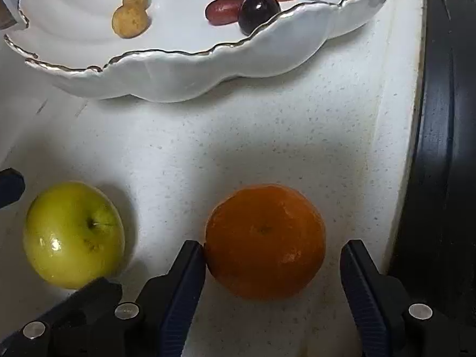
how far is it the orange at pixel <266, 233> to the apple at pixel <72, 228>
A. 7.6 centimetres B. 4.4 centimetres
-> A
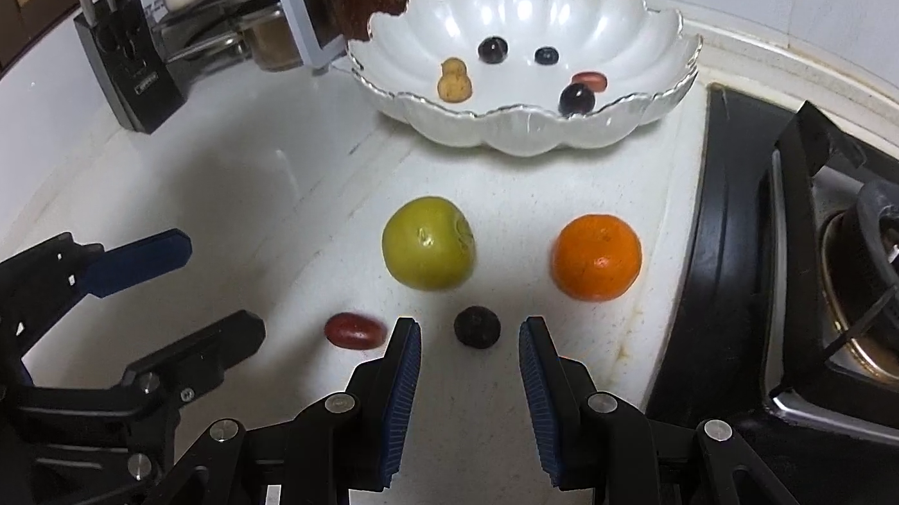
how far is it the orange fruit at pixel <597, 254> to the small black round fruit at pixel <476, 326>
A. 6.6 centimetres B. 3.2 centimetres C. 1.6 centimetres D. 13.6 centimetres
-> A
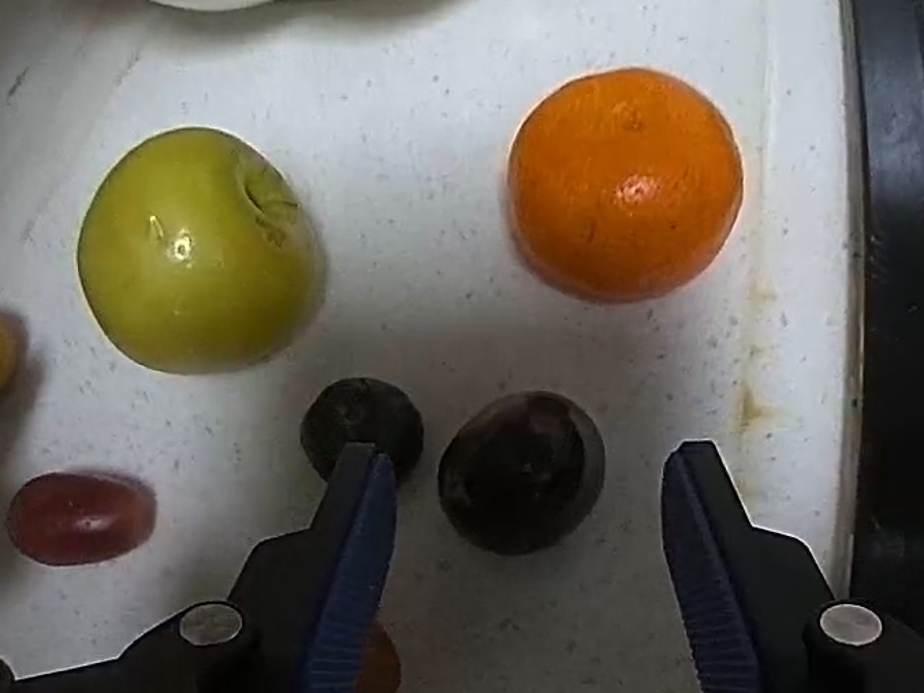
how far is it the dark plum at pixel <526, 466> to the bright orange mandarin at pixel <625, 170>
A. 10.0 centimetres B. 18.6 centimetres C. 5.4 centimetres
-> C
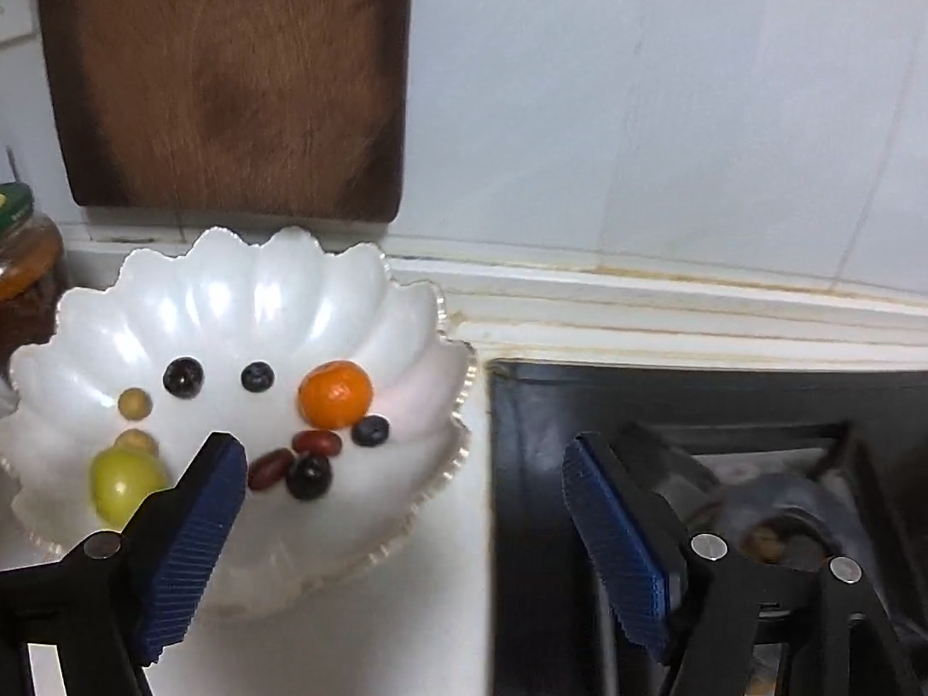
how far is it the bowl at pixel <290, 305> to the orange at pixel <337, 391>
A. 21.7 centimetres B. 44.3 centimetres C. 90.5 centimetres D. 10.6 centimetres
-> D
